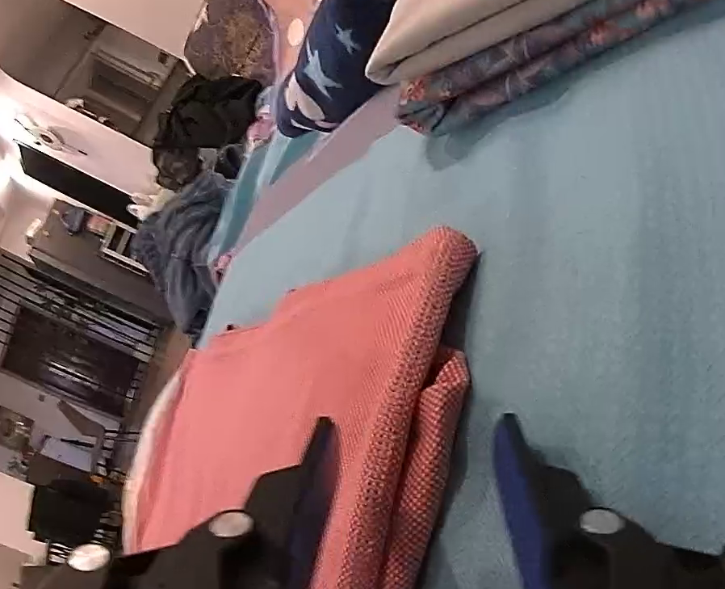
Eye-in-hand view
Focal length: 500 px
How far do you reckon the surface at (x=92, y=300) is from the surface at (x=680, y=541)? Answer: Roughly 5.421 m.
Depth reading at the surface at (x=498, y=2)? Answer: Roughly 0.168 m.
Between the surface at (x=521, y=275) and the surface at (x=81, y=317), which is nearer the lens? Answer: The surface at (x=521, y=275).
